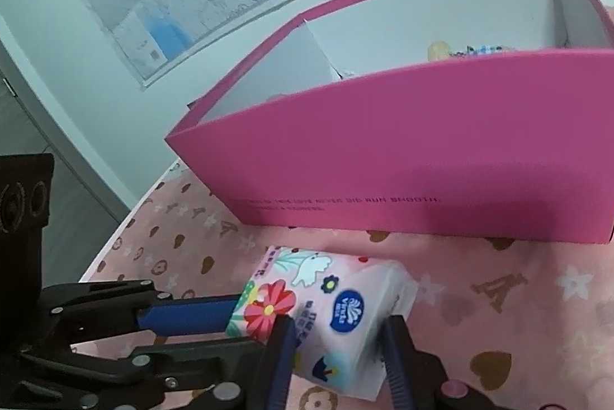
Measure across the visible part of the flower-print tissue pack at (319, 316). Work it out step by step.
Real size: about 5.1 cm
Opposite edges: (297, 375), (344, 254)
Size in the image = sqrt((344 - 297)^2 + (375 - 254)^2) = 130 px
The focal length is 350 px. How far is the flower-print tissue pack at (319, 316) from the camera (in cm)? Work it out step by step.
Depth = focal length * real size / size in the image = 350 * 5.1 / 130 = 13.7 cm
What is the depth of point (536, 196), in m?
0.139
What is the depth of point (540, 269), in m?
0.151
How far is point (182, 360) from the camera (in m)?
0.113
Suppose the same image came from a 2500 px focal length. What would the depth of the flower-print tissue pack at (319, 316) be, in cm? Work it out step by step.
Depth = focal length * real size / size in the image = 2500 * 5.1 / 130 = 98.1 cm
